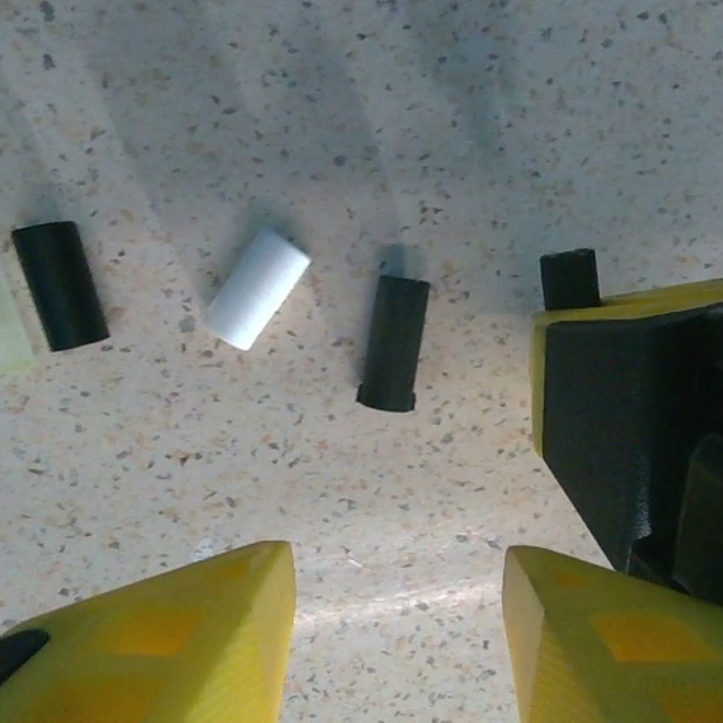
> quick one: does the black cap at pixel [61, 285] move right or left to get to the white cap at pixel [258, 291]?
right
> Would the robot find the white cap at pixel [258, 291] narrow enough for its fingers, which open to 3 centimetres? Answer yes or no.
yes
